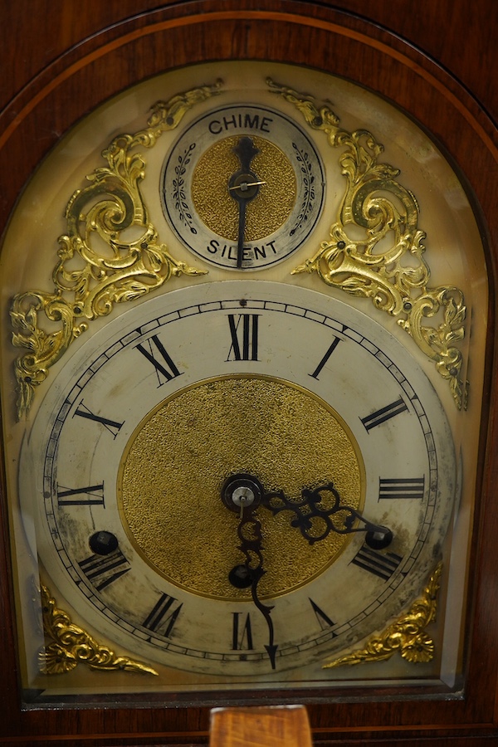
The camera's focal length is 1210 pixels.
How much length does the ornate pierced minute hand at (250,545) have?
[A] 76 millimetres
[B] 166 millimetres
A
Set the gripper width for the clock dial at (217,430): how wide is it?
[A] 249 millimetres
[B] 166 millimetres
B
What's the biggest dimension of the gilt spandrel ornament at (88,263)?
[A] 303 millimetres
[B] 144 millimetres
B
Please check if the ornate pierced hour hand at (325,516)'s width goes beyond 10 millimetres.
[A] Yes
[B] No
A
